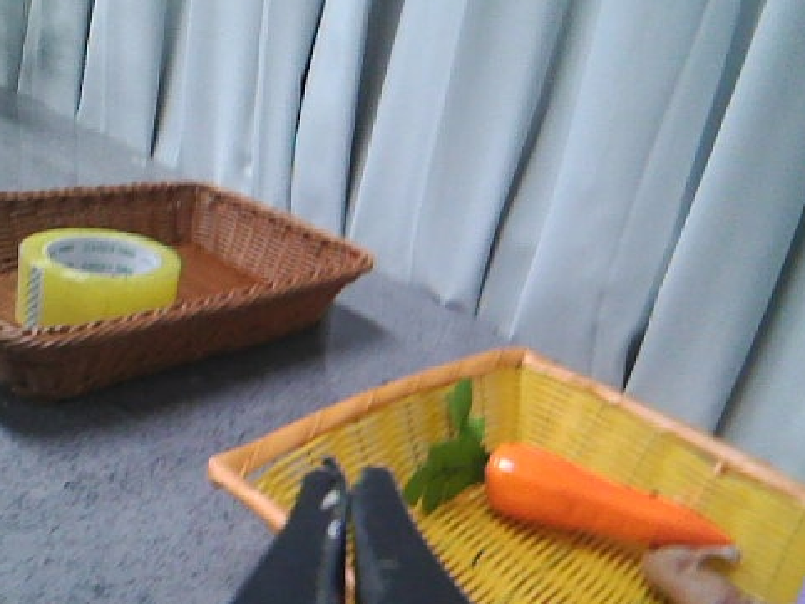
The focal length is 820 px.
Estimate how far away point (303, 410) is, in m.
0.565
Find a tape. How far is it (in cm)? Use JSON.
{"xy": [82, 275], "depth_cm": 53.9}
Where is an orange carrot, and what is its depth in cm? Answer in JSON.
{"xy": [533, 484], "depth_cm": 46.6}
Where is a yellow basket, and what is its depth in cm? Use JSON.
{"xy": [566, 598], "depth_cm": 43.0}
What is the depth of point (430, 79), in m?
0.776
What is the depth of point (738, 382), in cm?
65.9
